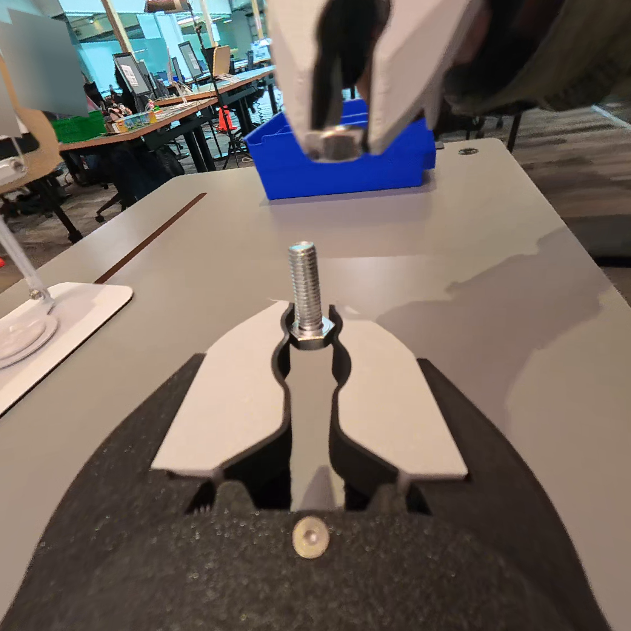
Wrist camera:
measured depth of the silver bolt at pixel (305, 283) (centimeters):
10
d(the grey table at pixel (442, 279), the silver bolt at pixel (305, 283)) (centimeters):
25
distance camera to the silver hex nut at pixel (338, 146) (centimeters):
9
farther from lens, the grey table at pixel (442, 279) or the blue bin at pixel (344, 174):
blue bin
